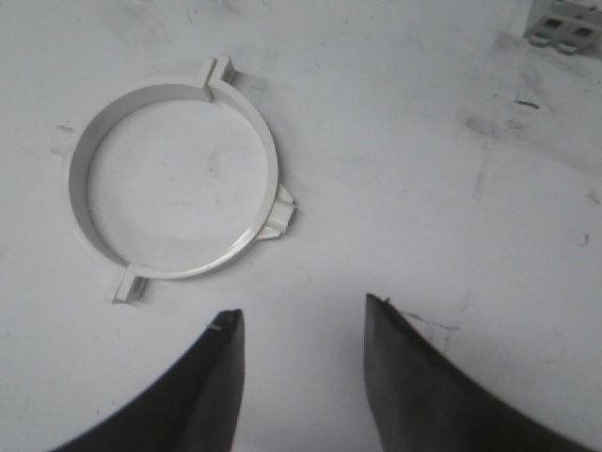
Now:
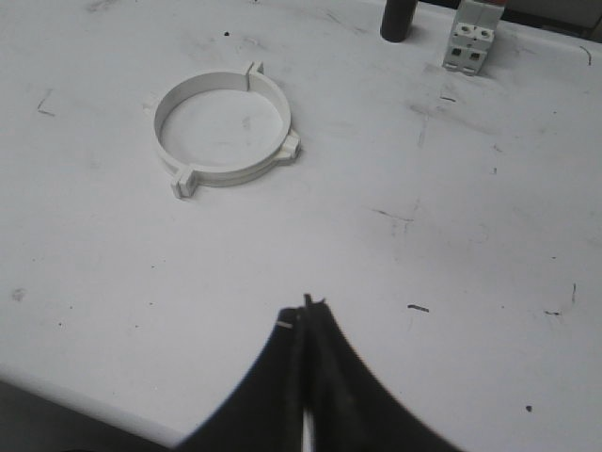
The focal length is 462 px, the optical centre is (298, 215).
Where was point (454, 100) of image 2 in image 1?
[537, 106]
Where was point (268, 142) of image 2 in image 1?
[247, 198]
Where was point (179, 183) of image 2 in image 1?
[116, 297]
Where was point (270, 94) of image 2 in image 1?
[246, 114]
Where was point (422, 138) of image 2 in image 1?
[481, 183]
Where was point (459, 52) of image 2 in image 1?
[558, 24]
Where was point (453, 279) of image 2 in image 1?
hidden
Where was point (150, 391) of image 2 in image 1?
out of view
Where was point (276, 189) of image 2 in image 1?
[260, 282]
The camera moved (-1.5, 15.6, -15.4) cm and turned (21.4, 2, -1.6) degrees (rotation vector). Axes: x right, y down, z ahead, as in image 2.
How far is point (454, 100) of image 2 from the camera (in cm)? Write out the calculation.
Same point in image 1: (537, 106)
Lens distortion: small
With the camera's turn undone = (537, 106) rotated by (-21.4, -2, 1.6) degrees = (514, 288)
Shift in y = 288 - 100 = 188 px
Pixels from centre = 288 - 215 = 73 px
Depth = (focal length * move down - pixels from centre * move ahead) / shift = (462 * 15.6 - 73 * (-15.4)) / 188 = (7207.2 - (-1124.2)) / 188 = 8331.4 / 188 = 44.3 cm
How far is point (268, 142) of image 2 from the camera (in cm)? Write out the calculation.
Same point in image 1: (247, 198)
Lens distortion: small
With the camera's turn undone = (247, 198) rotated by (-21.4, -2, 1.6) degrees = (225, 375)
Shift in y = 375 - 142 = 233 px
Pixels from centre = 375 - 215 = 160 px
Depth = (focal length * move down - pixels from centre * move ahead) / shift = (462 * 15.6 - 160 * (-15.4)) / 233 = (7207.2 - (-2464)) / 233 = 9671.2 / 233 = 41.5 cm
